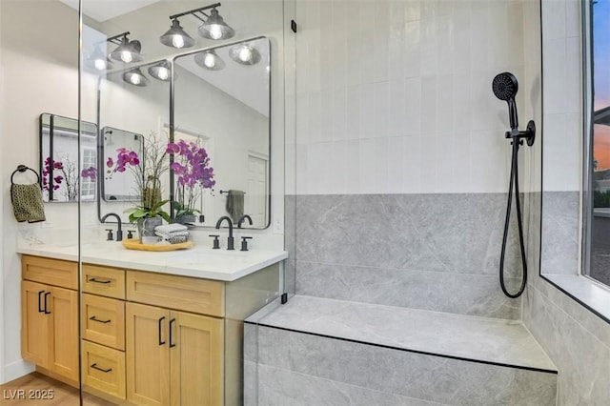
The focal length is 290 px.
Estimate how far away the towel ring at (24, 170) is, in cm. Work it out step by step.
Opposite edges: (10, 176), (41, 178)
Physical span: about 20.9 cm
Apparent span = sqrt((41 - 10)^2 + (178 - 176)^2) = 31 px
Distance = focal length * physical span / apparent span = 290 * 20.9 / 31 = 195.5 cm
